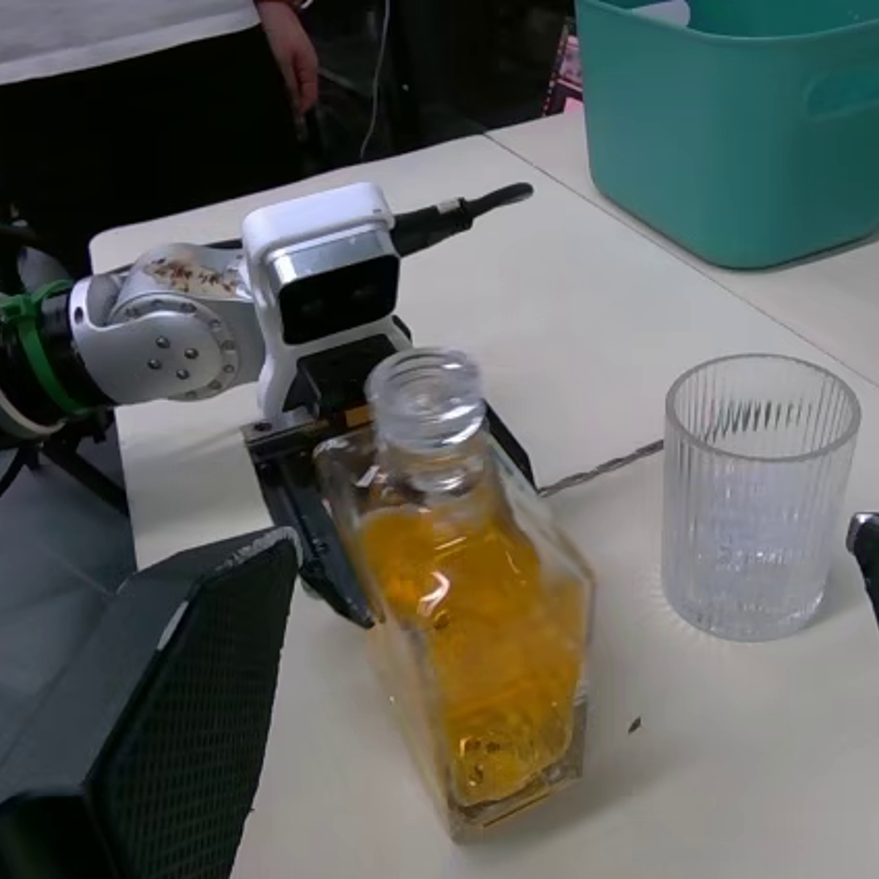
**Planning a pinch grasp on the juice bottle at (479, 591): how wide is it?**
The breadth of the juice bottle at (479, 591) is about 5.6 cm.

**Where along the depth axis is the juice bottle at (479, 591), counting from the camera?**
The distance from the camera to the juice bottle at (479, 591) is 21.4 cm.

